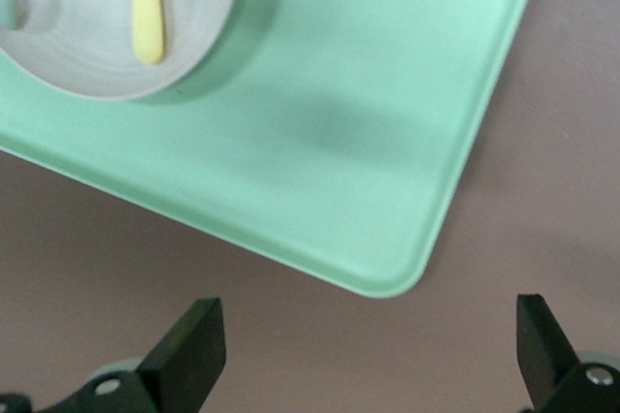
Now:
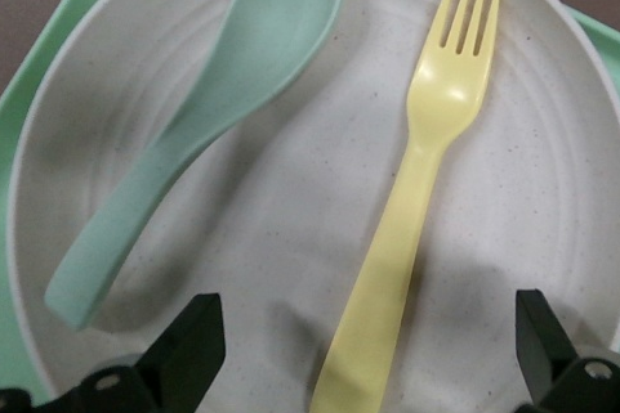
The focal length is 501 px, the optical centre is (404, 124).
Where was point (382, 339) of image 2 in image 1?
[153, 3]
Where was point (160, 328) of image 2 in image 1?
[57, 28]
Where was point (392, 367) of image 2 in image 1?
[169, 21]
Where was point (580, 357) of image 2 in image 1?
on the gripper
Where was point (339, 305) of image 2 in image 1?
out of view
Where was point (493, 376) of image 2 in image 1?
[216, 13]
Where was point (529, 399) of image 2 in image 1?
on the gripper
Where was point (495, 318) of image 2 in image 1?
out of view
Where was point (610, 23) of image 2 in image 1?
out of view
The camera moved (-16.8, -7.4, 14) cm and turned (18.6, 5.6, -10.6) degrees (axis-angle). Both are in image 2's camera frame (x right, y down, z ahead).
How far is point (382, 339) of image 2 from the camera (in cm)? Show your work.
Same point in image 1: (153, 3)
Lens distortion: small
With the camera's turn undone = (153, 3) rotated by (-18.6, -5.6, 10.6) degrees = (113, 116)
Parallax in x = 113 − 382 = -269 px
Pixels from centre = 113 − 404 = -291 px
Depth = (focal length × move right − pixels from centre × move ahead) / parallax = (501 × (-16.8) − (-291) × 14) / (-269) = (-8416.8 − (-4074)) / (-269) = -4342.8 / (-269) = 16.1 cm
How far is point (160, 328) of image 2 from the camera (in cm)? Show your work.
Same point in image 1: (57, 28)
Lens distortion: small
With the camera's turn undone = (57, 28) rotated by (-18.6, -5.6, 10.6) degrees = (2, 121)
Parallax in y = 121 − 328 = -207 px
Pixels from centre = 121 − 124 = -3 px
Depth = (focal length × move down − pixels from centre × move ahead) / parallax = (501 × (-7.4) − (-3) × 14) / (-207) = (-3707.4 − (-42)) / (-207) = -3665.4 / (-207) = 17.7 cm
